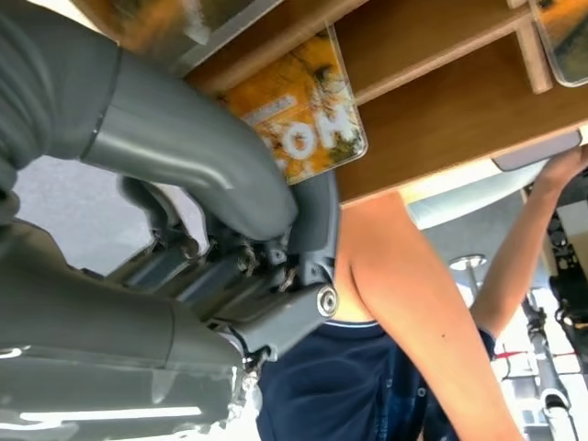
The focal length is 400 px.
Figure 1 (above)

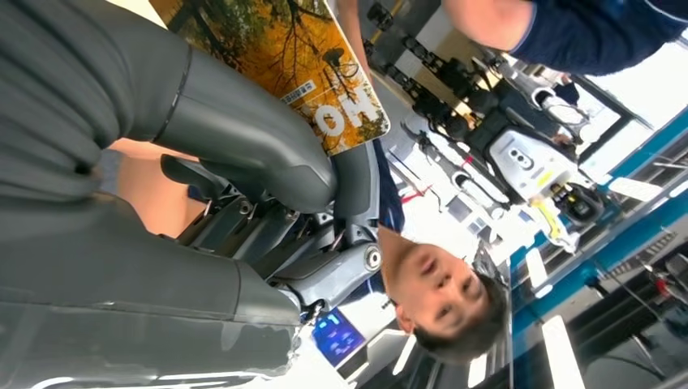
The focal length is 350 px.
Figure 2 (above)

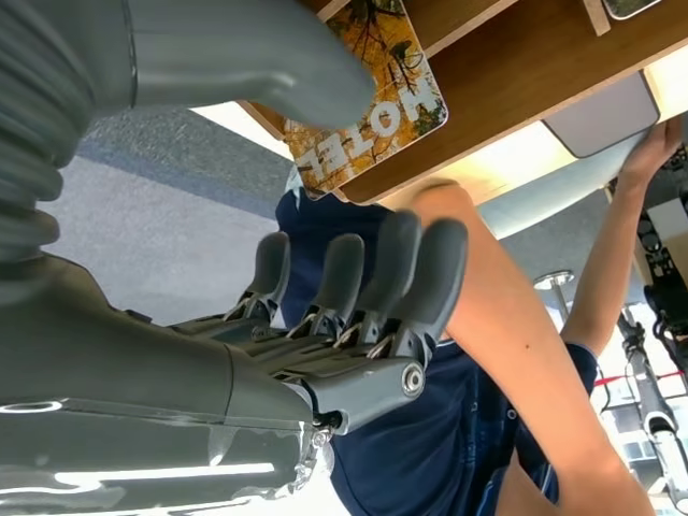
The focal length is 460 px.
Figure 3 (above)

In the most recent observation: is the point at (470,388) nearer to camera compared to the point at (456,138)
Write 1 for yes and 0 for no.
0
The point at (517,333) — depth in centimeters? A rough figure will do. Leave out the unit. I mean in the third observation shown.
42
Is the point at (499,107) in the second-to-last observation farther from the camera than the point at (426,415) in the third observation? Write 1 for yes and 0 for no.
1
